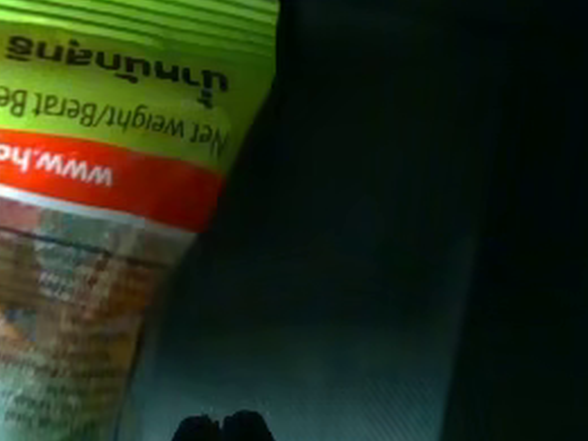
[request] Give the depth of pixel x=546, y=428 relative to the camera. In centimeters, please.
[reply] Estimated at 11.0 centimeters.
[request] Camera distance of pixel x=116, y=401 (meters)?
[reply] Close to 0.096 meters.
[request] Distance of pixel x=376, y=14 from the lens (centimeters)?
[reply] Around 10.3 centimeters.
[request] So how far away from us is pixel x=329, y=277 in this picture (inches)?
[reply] I'd estimate 4.4 inches.
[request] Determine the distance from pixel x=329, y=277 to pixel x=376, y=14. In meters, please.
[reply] Straight line: 0.039 meters.
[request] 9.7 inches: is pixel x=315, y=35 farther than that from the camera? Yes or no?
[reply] no
